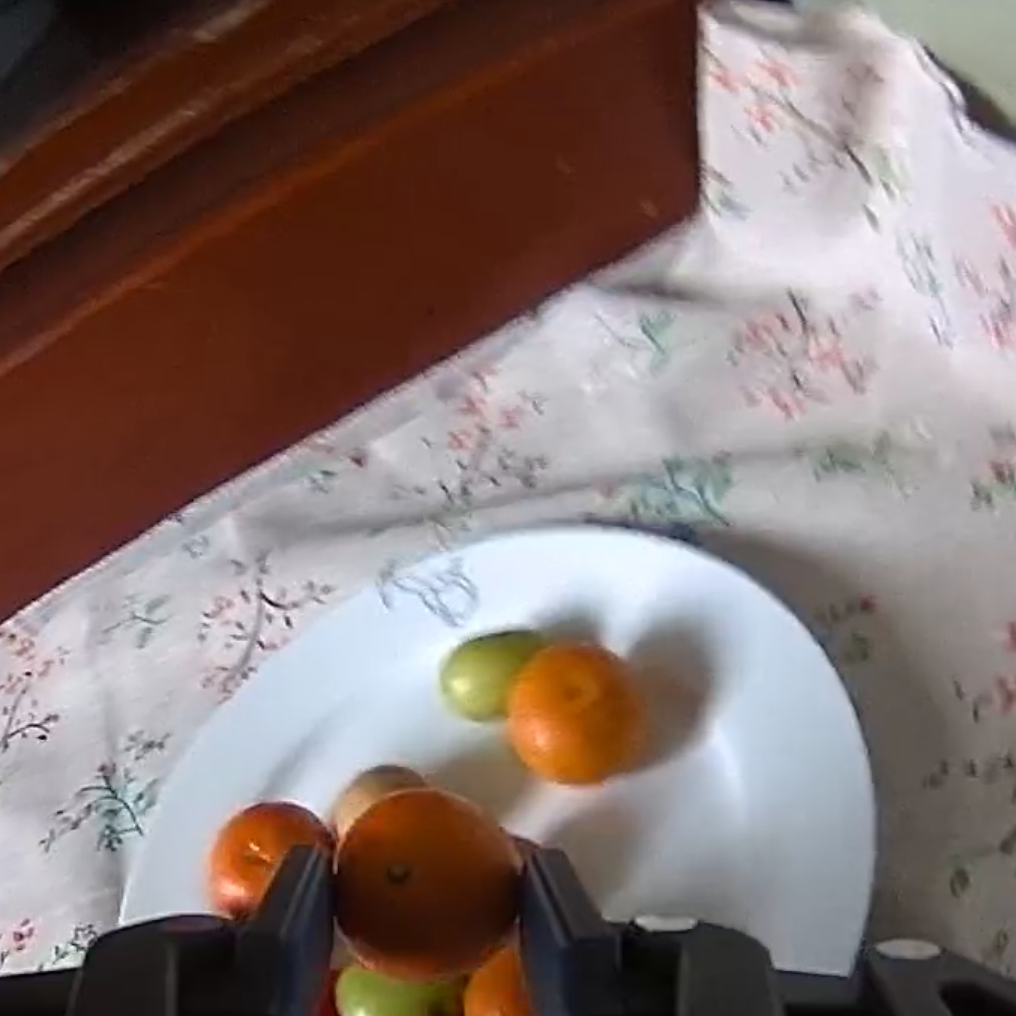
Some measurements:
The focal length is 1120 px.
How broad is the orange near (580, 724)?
32 mm.
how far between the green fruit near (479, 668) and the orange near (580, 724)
40 mm.
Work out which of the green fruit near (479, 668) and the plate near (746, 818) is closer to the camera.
The plate.
